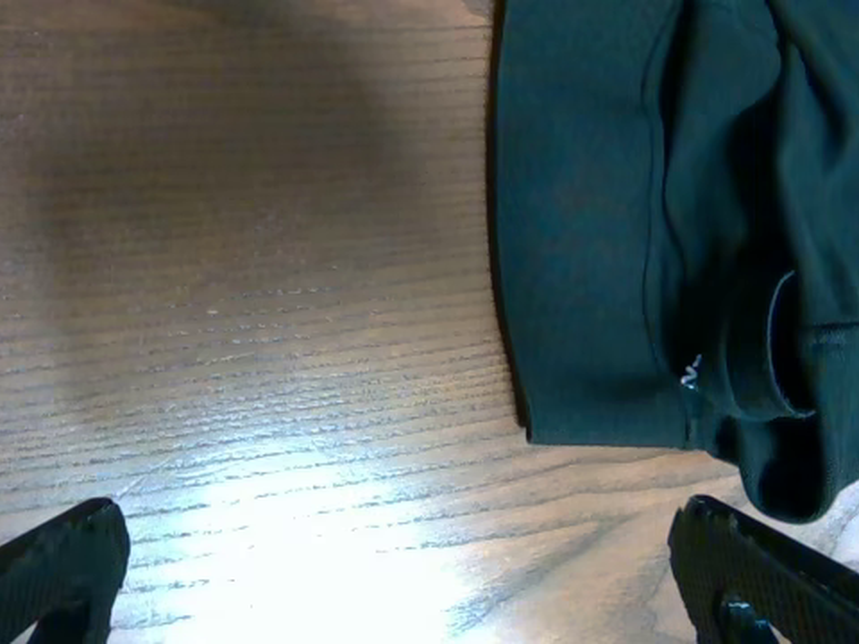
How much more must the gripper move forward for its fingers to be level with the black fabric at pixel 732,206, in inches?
5.2
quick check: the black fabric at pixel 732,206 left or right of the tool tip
right
